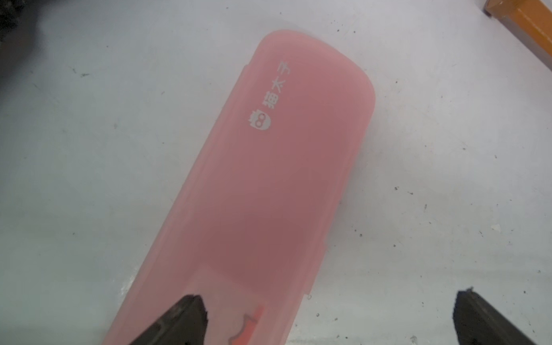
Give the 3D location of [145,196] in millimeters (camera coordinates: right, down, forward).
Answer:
(-64, 11, 149)

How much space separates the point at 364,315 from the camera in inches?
6.13

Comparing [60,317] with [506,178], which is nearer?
[60,317]

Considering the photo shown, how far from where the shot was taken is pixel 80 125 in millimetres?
148

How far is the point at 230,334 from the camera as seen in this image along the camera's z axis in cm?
14.7

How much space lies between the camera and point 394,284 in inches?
6.22

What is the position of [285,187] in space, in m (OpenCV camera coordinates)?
(0.007, 0.008, 0.154)

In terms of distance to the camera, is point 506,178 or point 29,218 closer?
point 29,218

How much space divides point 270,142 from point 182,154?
46 mm

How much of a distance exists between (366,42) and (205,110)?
108 mm

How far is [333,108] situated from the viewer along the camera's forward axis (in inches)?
6.23

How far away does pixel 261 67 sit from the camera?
0.509 ft

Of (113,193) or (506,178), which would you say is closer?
(113,193)

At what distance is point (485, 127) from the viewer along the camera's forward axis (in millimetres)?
168

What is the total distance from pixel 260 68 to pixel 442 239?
153 millimetres

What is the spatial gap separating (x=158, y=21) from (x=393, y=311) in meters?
0.205

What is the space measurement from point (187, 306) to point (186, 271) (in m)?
0.052

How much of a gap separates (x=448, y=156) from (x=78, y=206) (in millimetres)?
210

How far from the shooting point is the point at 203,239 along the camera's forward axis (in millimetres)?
149

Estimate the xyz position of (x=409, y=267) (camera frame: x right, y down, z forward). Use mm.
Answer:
(84, 55, 159)

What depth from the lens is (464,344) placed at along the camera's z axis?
8.0cm
